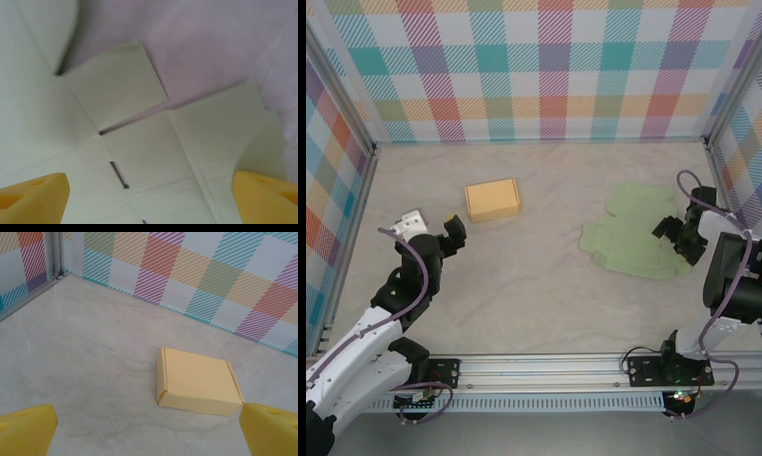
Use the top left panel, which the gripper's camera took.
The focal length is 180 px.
The green sheet @ (140, 154) sits 18mm from the gripper's fingertips.
